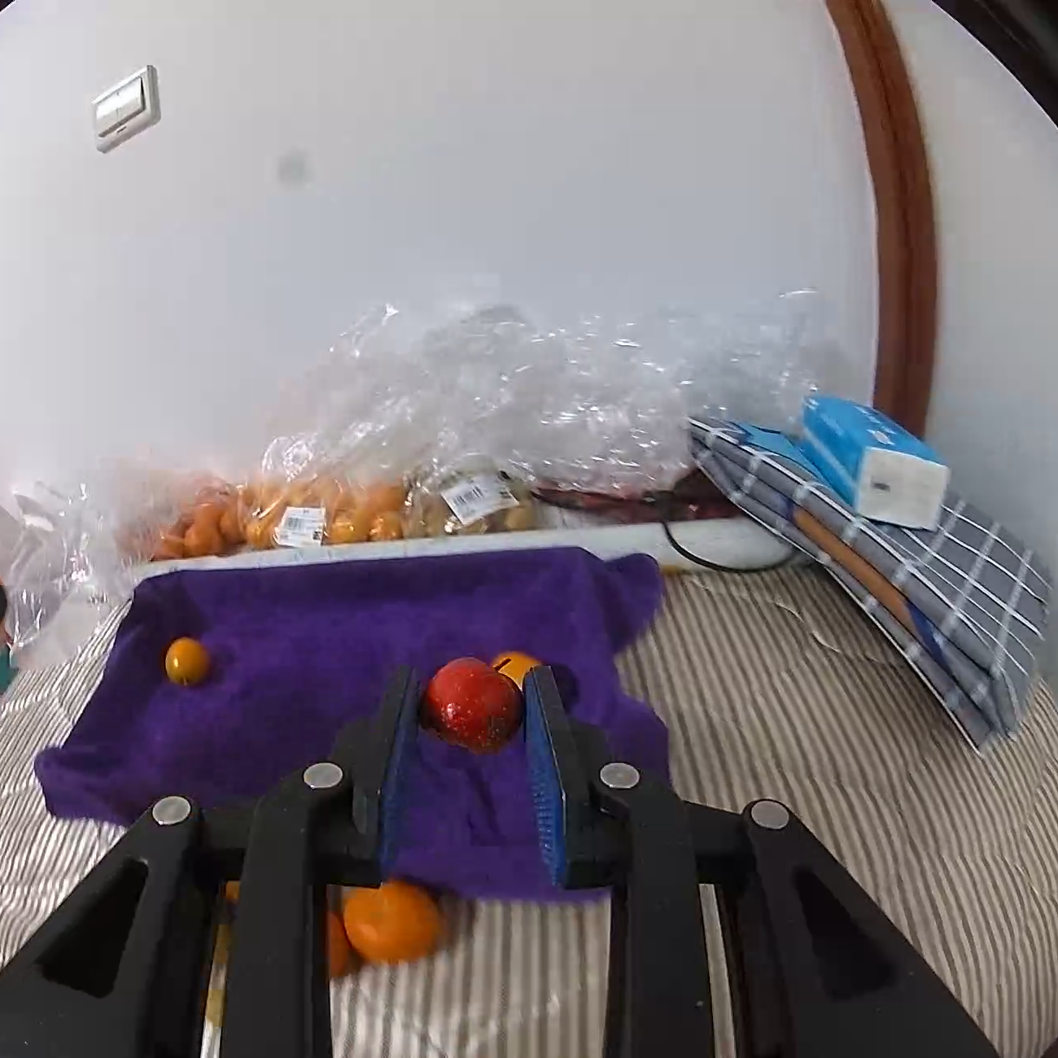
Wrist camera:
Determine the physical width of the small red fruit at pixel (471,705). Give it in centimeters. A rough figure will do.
2 cm
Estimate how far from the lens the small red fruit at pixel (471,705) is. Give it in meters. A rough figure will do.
0.11 m
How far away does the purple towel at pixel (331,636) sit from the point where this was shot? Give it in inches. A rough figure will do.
13 in
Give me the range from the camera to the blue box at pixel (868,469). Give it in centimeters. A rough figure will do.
27 cm
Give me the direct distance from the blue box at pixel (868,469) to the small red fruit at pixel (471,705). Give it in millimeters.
338 mm
